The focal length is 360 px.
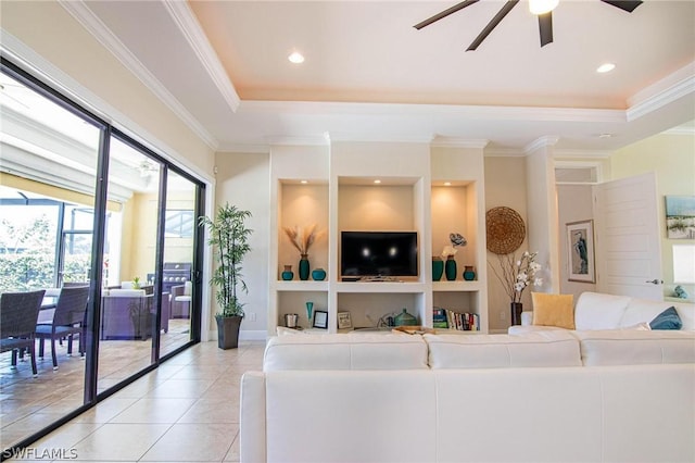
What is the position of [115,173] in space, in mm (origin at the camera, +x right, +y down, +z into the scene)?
(-2176, -545, 3338)

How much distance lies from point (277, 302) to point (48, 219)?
9.96 feet

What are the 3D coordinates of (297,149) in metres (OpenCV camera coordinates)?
(-0.73, -1.19, 5.16)

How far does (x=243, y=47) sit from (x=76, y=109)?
1.51 metres

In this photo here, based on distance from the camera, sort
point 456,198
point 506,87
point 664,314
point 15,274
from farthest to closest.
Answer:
point 456,198
point 506,87
point 664,314
point 15,274

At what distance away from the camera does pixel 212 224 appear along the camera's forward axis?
5.00 meters

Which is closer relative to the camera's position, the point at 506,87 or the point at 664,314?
the point at 664,314

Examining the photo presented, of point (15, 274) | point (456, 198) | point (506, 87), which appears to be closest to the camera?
point (15, 274)

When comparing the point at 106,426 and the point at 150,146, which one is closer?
the point at 106,426

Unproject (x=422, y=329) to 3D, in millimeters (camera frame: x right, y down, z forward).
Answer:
(696, 906, 3277)

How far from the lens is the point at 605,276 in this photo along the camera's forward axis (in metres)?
5.38

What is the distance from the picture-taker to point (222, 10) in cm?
283

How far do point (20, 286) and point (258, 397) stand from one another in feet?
6.51

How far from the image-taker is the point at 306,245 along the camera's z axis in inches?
209

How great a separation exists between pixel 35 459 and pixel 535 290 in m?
5.74

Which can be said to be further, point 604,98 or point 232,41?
point 604,98

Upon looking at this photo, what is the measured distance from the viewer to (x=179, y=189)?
4.68 m

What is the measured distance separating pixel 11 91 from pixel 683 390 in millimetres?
4020

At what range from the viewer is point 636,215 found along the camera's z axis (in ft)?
16.2

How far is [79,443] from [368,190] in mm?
4333

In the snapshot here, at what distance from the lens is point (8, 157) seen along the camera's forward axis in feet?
7.52

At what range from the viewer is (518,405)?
1587mm

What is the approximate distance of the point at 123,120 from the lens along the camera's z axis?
3.04m
